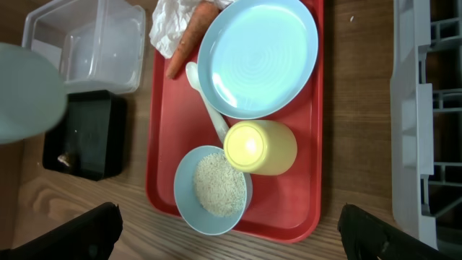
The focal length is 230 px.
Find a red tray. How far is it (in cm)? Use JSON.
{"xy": [279, 219], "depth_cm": 31.1}
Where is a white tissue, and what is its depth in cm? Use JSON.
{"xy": [172, 14], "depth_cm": 41.3}
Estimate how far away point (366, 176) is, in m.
0.269
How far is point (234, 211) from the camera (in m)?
0.339
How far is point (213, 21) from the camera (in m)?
0.369
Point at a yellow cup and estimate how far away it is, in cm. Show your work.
Pixel: (260, 143)
Edges: (257, 173), (263, 121)
Span in pixels = sqrt((263 - 257)^2 + (173 - 121)^2) = 52 px
True span: about 5.7 cm
Distance = focal length * true span / span in pixels = 230 * 5.7 / 52 = 25.2 cm
